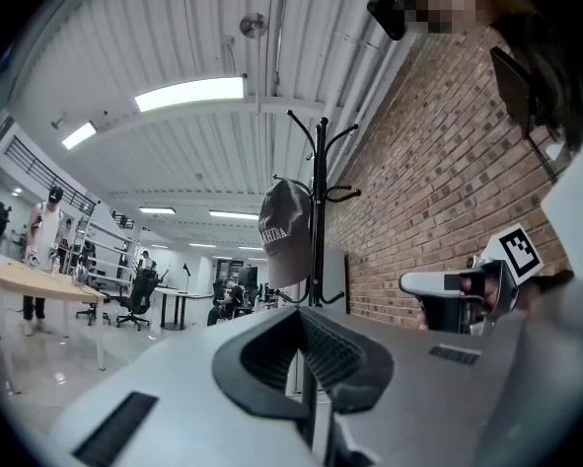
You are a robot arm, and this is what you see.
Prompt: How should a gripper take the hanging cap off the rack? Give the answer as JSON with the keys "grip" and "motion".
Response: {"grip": "pinch the fabric gently", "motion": "lift it clear of the hook before pulling away"}

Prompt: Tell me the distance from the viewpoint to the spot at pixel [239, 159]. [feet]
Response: approx. 7.1ft

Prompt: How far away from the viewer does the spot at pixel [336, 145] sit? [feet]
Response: approx. 5.0ft

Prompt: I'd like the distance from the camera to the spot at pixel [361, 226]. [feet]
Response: approx. 4.3ft

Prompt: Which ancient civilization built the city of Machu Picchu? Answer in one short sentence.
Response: Machu Picchu was built by the Inca.

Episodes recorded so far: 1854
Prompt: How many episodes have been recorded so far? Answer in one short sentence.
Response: So far, 1854 episodes have been recorded.

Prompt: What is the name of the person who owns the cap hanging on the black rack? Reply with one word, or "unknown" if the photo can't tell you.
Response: Unknown

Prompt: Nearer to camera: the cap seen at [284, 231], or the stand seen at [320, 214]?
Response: the cap

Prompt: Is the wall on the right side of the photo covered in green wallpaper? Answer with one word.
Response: No

